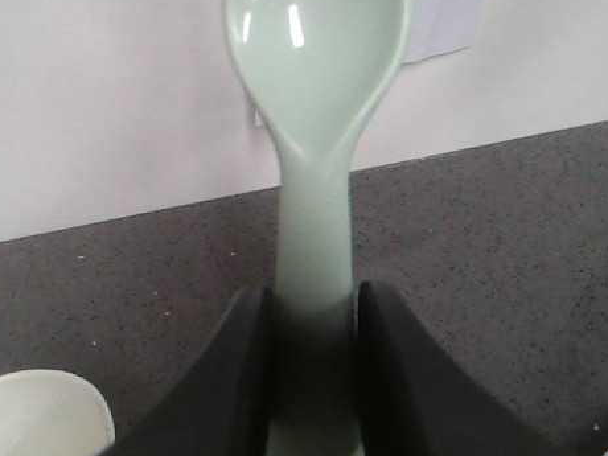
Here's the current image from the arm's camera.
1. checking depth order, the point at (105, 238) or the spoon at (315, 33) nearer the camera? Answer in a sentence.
Depth-wise, of the point at (105, 238) and the spoon at (315, 33), the nearer is the spoon at (315, 33).
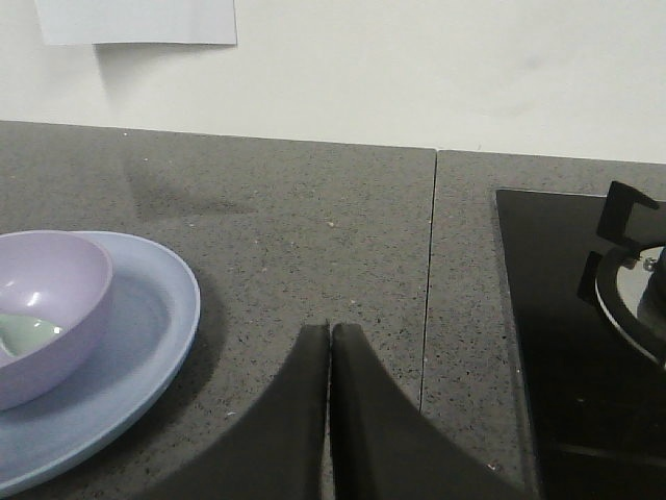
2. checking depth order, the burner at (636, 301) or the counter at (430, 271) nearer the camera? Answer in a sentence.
Depth-wise, of the burner at (636, 301) and the counter at (430, 271), the nearer is the burner.
